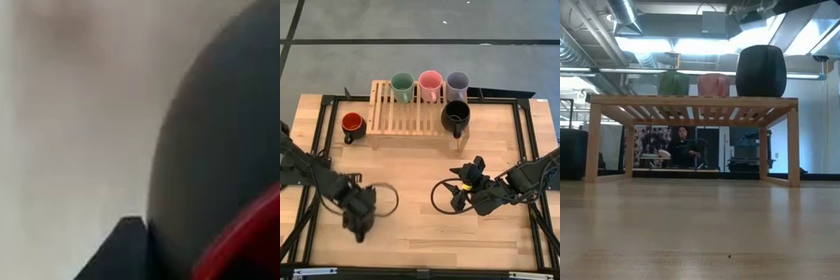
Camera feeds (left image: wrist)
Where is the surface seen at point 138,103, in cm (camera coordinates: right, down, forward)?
(-0.1, -1.2, 18.5)

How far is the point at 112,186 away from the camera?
195 mm

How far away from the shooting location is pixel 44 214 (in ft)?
0.646

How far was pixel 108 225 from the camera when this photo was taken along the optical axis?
200mm

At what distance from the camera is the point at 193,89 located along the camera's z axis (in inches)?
4.05

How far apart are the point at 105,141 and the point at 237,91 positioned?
103 millimetres

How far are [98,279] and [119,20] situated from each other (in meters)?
0.114

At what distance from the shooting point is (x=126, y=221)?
10.2 centimetres

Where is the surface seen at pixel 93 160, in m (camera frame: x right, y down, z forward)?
(-0.016, 0.007, 0.191)

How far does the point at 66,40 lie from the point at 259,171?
11.4cm

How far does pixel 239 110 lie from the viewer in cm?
8.7

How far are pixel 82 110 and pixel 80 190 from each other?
29mm

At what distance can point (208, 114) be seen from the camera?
9.3 cm

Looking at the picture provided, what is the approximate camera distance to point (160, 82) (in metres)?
0.183

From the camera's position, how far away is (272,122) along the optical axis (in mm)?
80

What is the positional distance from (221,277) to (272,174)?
0.053ft

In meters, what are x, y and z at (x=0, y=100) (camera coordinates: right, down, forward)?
(-0.046, -0.013, 0.183)
